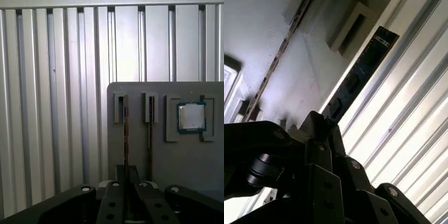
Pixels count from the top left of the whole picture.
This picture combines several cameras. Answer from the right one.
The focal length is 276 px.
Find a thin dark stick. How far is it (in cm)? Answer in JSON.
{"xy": [364, 68], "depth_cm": 13.5}
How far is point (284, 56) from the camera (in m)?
0.212
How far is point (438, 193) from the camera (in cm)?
28.9
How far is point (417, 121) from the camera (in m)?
0.247
